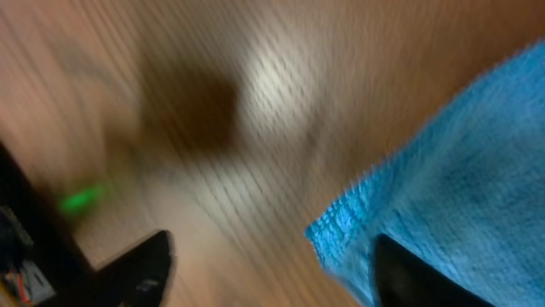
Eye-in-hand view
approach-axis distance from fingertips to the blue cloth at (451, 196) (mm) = 30
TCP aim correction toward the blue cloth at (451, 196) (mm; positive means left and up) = -80, 4
